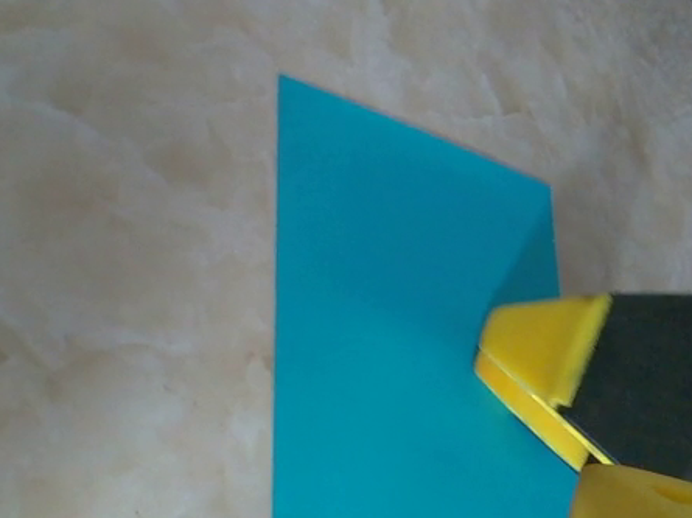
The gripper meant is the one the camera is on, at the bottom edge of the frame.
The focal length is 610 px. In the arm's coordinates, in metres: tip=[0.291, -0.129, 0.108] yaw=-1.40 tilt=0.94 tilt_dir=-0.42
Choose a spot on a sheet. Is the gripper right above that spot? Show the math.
Sheet: at (395, 357)
Where the gripper would land: (54, 470)
Error right in the picture ≈ 0.135 m
Error up in the picture ≈ 0.043 m
Picture right, in the arm's axes = (cos(yaw), sin(yaw)) = (cos(-1.40), sin(-1.40)) = (0.170, -0.985)
Picture up, in the arm's axes = (-sin(yaw), cos(yaw)) = (0.985, 0.170)
Move = error right × picture right + error up × picture up = 0.135 × (0.170, -0.985) + 0.043 × (0.985, 0.170) = (0.065, -0.126) m
Target = tip + move = (0.291, -0.129) + (0.065, -0.126) = (0.356, -0.255) m
Length of the move = √(0.065² + (-0.126)²) = 0.142 m
Lined up (within 0.02 m)? 0.142 ≥ 0.02, so no
